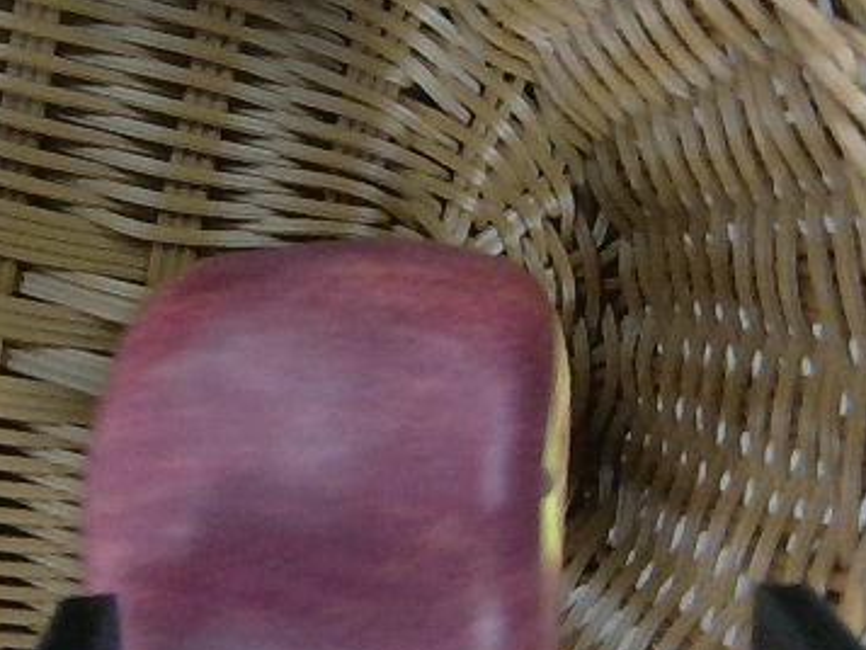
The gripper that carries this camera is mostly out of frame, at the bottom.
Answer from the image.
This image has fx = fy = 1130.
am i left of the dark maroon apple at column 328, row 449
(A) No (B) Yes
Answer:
A
